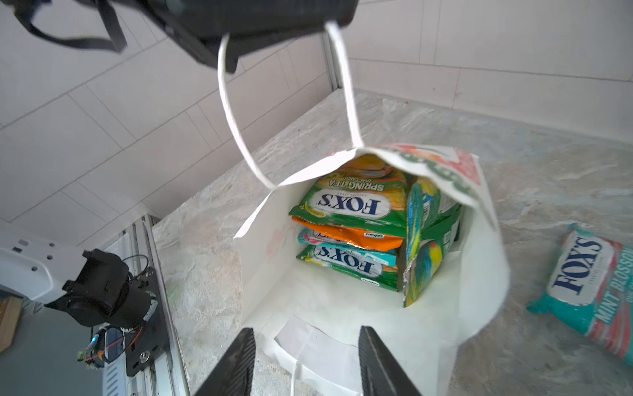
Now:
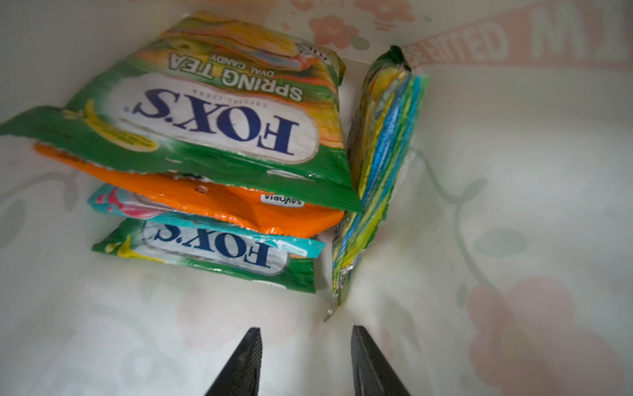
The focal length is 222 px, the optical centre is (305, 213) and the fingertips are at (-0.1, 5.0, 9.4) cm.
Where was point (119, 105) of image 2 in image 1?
[314, 202]
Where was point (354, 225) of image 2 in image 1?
[408, 246]
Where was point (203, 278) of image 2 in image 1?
[337, 277]
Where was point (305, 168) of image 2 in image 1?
[382, 220]
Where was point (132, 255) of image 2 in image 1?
[310, 260]
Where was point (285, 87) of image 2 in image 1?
[375, 186]
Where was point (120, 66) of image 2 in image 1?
[313, 188]
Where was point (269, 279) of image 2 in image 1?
[369, 278]
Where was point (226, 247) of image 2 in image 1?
[348, 261]
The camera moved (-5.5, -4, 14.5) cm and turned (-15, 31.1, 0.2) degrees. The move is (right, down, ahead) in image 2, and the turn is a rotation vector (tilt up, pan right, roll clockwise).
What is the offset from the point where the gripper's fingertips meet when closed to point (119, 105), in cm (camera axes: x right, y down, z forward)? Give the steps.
Same point in image 1: (314, 202)
Lens distortion: small
With the camera's turn undone = (314, 202) rotated by (15, -31.1, -0.2) degrees = (179, 134)
Shift in x = 179 - 119 = 60 px
Pixels from centre = 179 - 305 = -126 px
Depth = (focal length · move right - pixels from centre · move ahead) / shift = (222 · (-5.5) - (-126) · 14.5) / 60 = (-1221 - (-1827)) / 60 = 606 / 60 = 10.1 cm
Right of the camera ≈ -8.4 cm
Down from the camera ≈ -4.7 cm
Offset = (right, down, depth) - fingertips = (-8.4, -4.7, 10.1) - (-0.1, 5.0, 9.4) = (-8.3, -9.7, 0.7) cm
Would closing now pinch that exact spot? no
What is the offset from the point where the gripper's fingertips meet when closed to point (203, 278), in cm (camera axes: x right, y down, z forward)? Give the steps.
Same point in image 1: (337, 277)
Lens distortion: small
With the camera's turn undone = (337, 277) rotated by (15, -31.1, -0.2) degrees = (212, 218)
Shift in y = 218 - 278 = -60 px
Pixels from centre = 218 - 213 = 5 px
Depth = (focal length · move down - pixels from centre · move ahead) / shift = (222 · (-4) - 5 · 14.5) / (-60) = (-888 - 72.5) / (-60) = -960.5 / (-60) = 16.0 cm
Right of the camera ≈ -7.3 cm
Down from the camera ≈ 4.4 cm
Offset = (right, down, depth) - fingertips = (-7.3, 4.4, 16.0) - (-0.1, 5.0, 9.4) = (-7.2, -0.6, 6.6) cm
Would closing now pinch that exact spot? no
